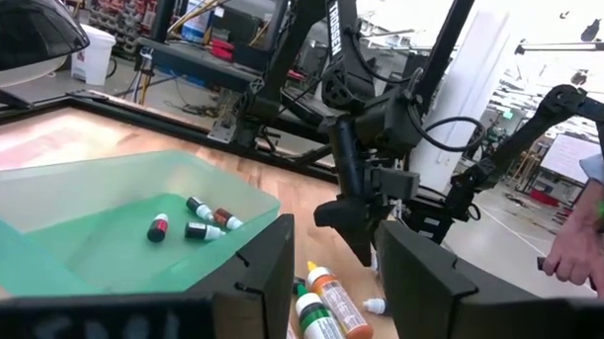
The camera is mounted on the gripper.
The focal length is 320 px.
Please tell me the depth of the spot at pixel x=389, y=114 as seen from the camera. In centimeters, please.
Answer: 36.2
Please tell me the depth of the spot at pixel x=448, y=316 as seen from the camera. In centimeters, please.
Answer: 6.2
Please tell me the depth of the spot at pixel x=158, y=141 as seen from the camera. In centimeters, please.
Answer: 61.4
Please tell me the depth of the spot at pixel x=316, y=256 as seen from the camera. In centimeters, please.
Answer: 43.5
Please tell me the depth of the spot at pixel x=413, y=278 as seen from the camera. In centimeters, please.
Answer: 7.7
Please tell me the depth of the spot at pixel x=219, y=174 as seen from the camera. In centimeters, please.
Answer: 45.1
